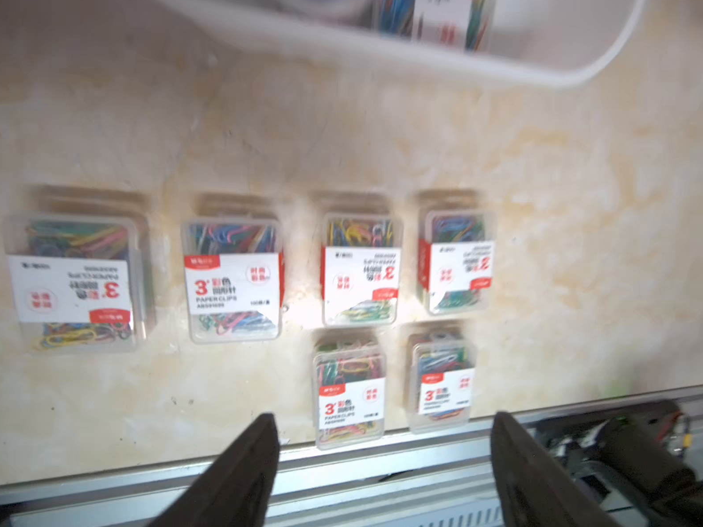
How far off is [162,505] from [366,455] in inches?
6.00

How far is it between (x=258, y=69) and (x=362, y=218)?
9.8cm

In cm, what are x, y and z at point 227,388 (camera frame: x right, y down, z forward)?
(-8.6, 8.2, 22.2)

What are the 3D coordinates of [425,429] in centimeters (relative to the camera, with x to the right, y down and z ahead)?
(6.0, 12.4, 23.4)

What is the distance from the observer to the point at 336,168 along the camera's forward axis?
0.642 ft

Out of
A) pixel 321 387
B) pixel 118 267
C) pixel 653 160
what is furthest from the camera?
pixel 653 160

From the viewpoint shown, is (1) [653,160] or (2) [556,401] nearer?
(1) [653,160]

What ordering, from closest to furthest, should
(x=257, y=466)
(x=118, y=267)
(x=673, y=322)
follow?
1. (x=257, y=466)
2. (x=118, y=267)
3. (x=673, y=322)

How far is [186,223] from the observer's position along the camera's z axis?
0.17 m

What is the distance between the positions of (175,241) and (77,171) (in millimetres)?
55

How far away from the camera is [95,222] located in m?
0.17

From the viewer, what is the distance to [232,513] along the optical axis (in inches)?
2.91

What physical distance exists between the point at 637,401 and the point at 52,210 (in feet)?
1.74

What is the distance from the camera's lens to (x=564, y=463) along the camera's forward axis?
287 millimetres

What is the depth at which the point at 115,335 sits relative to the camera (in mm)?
178

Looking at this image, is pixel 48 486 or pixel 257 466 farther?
pixel 48 486

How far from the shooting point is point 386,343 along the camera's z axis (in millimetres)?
235

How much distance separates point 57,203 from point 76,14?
0.290ft

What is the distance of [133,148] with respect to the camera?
177mm

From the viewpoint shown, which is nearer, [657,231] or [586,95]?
[586,95]

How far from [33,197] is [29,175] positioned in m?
0.01

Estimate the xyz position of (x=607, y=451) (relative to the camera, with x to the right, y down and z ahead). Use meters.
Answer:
(0.255, 0.176, 0.274)

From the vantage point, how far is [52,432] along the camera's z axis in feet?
0.69
